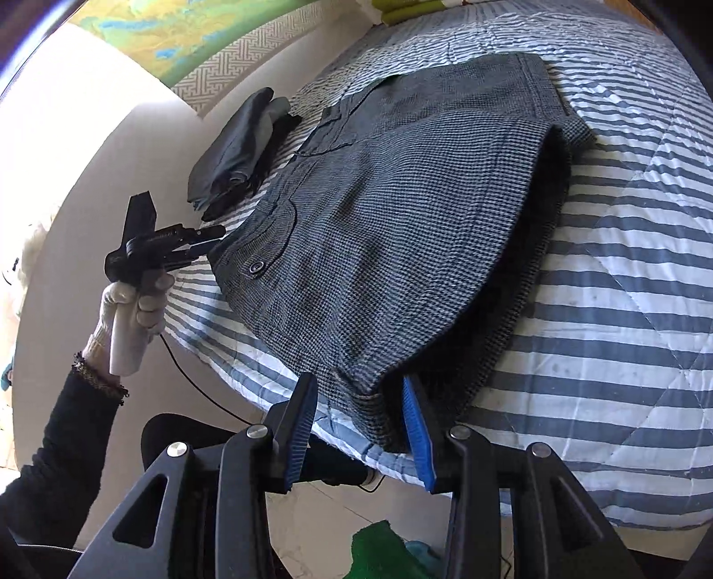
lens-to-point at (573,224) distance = 125 millimeters
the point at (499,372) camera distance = 125 millimeters
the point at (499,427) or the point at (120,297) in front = the point at (499,427)
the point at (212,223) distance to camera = 599 millimeters
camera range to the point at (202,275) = 475 millimeters
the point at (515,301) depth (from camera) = 128 millimeters
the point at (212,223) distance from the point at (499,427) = 708 millimeters
